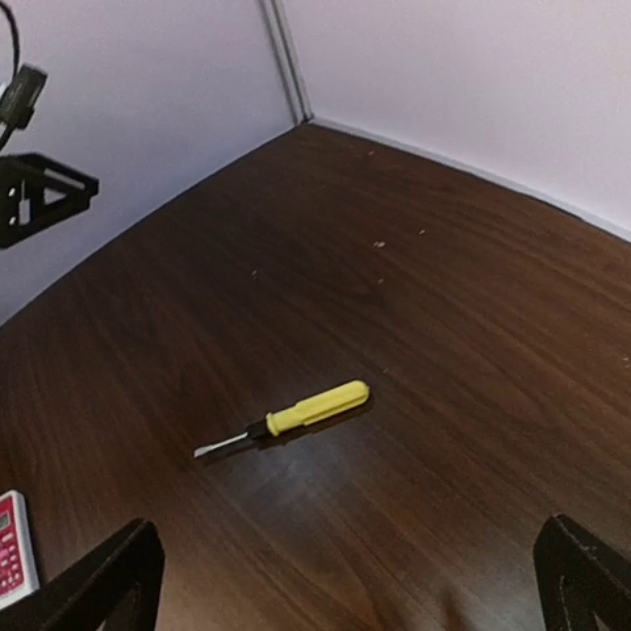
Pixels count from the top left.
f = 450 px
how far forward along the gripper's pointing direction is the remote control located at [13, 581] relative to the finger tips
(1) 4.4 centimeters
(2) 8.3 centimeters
2
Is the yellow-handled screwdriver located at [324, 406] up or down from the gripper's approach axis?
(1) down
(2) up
1
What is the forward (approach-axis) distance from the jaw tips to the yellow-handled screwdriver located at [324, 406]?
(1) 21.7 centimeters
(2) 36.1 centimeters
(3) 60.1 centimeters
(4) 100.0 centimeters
1
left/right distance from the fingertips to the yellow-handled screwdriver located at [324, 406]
1.7 centimeters left
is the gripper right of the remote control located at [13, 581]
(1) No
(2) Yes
2
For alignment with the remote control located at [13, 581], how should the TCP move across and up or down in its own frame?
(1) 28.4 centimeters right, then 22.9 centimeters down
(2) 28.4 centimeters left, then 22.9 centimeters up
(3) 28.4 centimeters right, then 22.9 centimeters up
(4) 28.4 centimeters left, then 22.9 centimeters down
4
